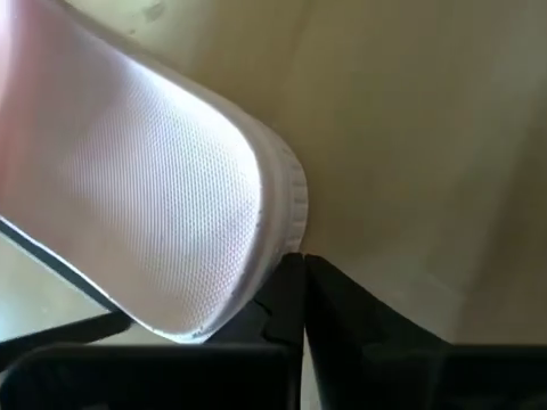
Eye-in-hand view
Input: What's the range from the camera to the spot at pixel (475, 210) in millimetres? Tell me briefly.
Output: 106 mm, roughly.
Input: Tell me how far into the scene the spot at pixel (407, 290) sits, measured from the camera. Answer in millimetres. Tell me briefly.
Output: 114 mm.
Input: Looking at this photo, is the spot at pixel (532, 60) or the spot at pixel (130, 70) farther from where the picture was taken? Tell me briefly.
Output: It's the spot at pixel (130, 70).
